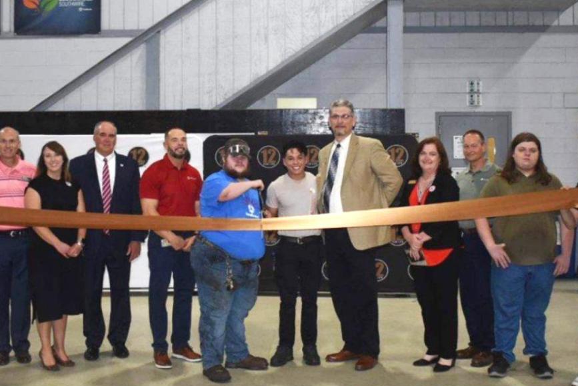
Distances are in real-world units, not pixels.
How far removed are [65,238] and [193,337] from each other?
4.92 feet

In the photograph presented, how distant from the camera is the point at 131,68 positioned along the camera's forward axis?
6796mm

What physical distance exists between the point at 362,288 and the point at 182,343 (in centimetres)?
135

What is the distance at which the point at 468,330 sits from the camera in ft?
14.5

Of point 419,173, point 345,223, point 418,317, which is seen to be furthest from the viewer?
point 418,317

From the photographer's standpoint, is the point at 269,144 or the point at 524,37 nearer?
the point at 269,144

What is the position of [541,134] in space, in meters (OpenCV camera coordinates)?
(3.51, -0.82, 8.59)

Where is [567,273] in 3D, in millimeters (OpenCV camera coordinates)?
(3530, 1022, 7895)

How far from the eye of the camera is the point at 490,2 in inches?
314

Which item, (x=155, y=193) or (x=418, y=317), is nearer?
(x=155, y=193)

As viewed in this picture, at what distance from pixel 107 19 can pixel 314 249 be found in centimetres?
618

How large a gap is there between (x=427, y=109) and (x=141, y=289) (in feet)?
15.1

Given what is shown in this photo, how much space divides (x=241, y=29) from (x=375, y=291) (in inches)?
149

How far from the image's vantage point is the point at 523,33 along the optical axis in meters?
8.58

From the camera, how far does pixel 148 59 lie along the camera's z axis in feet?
22.2

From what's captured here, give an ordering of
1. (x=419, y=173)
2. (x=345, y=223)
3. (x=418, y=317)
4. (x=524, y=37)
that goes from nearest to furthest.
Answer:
(x=345, y=223), (x=419, y=173), (x=418, y=317), (x=524, y=37)

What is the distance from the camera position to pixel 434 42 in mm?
8615

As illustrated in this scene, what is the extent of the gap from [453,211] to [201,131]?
12.5ft

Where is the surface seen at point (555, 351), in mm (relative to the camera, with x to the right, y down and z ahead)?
(1970, 1173, 4624)

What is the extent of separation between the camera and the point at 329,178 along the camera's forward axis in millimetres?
4237

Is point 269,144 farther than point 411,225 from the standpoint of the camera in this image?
Yes

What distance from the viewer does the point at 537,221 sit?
3875 millimetres

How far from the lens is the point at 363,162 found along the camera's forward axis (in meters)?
4.16
